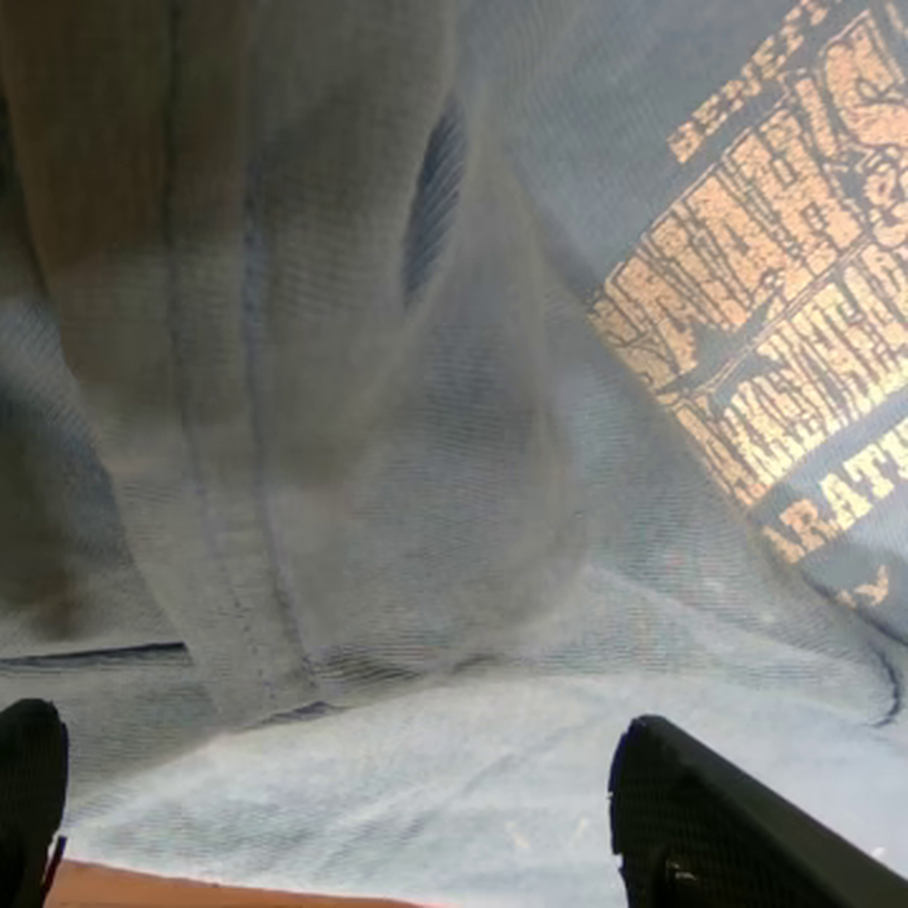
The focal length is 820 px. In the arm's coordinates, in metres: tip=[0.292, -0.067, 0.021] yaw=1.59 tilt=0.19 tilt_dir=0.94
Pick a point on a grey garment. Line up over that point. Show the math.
Grey garment: at (301, 515)
Going straight down, the gripper lands at: (321, 642)
Gap right in the image ≈ -0.003 m
Gap up in the image ≈ 0.025 m
Image right, in the arm's axes = (cos(yaw), sin(yaw)) = (cos(1.59), sin(1.59)) = (-0.019, 1.000)
Image up, in the arm's axes = (-sin(yaw), cos(yaw)) = (-1.000, -0.019)
Move = gap right × image right + gap up × image up = -0.003 × (-0.019, 1.000) + 0.025 × (-1.000, -0.019) = (-0.025, -0.003) m
New position = tip + move = (0.292, -0.067) + (-0.025, -0.003) = (0.267, -0.070) m
Length of the move = √((-0.025)² + (-0.003)²) = 0.025 m
Lined up to begin with (within 0.02 m)? 0.025 ≥ 0.02, so no
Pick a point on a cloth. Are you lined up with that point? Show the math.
Cloth: at (238, 261)
Going straight down, the gripper lands at: (321, 642)
Gap right in the image ≈ -0.008 m
Gap up in the image ≈ 0.058 m
Image right, in the arm's axes = (cos(yaw), sin(yaw)) = (cos(1.59), sin(1.59)) = (-0.019, 1.000)
Image up, in the arm's axes = (-sin(yaw), cos(yaw)) = (-1.000, -0.019)
Move = gap right × image right + gap up × image up = -0.008 × (-0.019, 1.000) + 0.058 × (-1.000, -0.019) = (-0.058, -0.009) m
New position = tip + move = (0.292, -0.067) + (-0.058, -0.009) = (0.234, -0.076) m
Length of the move = √((-0.058)² + (-0.009)²) = 0.059 m
Lined up (within 0.02 m)? 0.059 ≥ 0.02, so no
